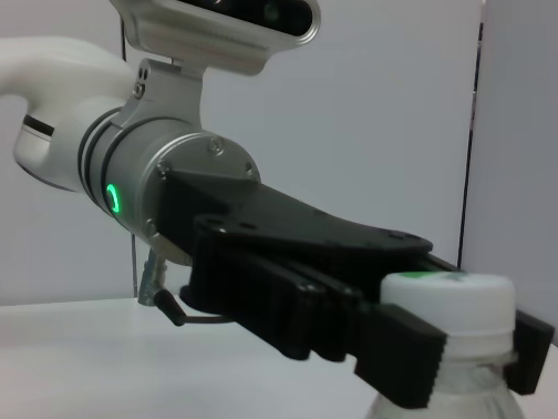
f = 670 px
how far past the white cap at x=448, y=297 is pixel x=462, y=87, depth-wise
645 mm

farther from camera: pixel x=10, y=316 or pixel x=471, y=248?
pixel x=471, y=248

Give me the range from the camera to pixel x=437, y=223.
843 mm

